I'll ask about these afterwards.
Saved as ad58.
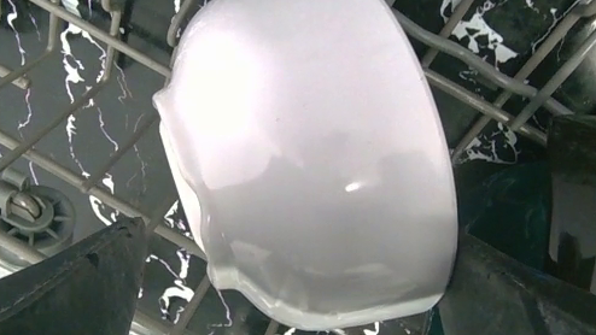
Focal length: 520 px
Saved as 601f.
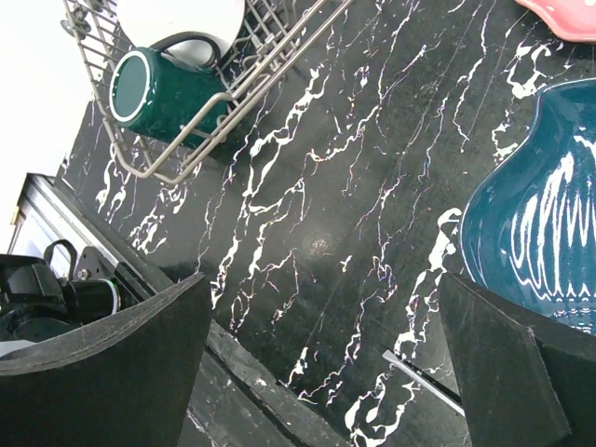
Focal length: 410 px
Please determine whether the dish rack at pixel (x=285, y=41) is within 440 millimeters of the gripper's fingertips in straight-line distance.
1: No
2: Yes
2
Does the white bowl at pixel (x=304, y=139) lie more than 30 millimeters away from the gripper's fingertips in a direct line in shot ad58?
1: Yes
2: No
1
